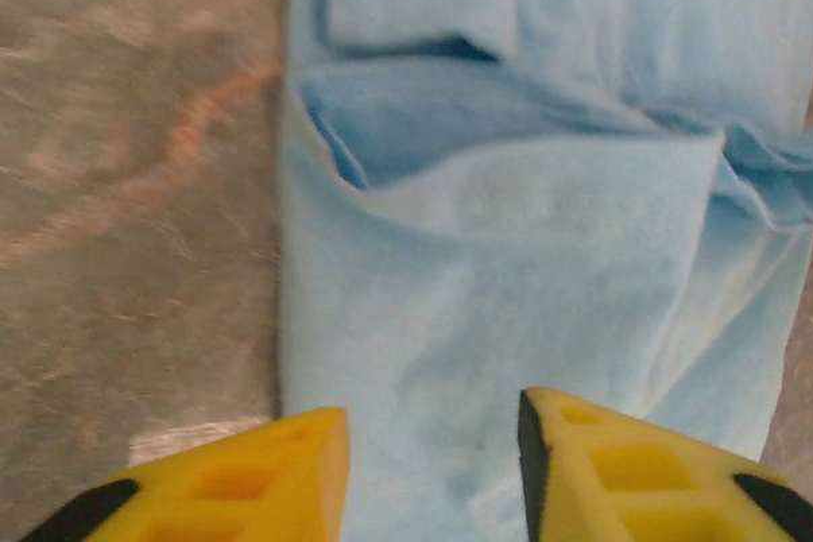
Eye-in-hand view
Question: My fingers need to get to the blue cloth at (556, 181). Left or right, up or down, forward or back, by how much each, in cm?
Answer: right by 2.9cm / up by 2.5cm / forward by 4.8cm

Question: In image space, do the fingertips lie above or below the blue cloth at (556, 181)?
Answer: below

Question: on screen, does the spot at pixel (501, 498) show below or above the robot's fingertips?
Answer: below

